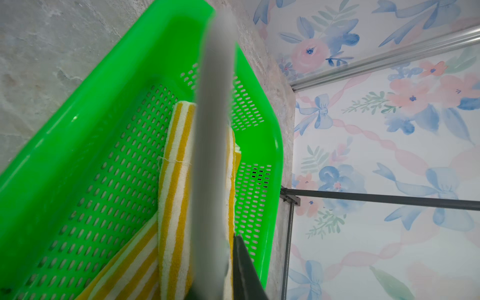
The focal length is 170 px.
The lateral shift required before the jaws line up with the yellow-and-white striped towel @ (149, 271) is 0.080 m to the left.
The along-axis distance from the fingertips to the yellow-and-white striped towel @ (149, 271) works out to 0.035 m.
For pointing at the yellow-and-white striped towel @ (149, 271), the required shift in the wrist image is down.
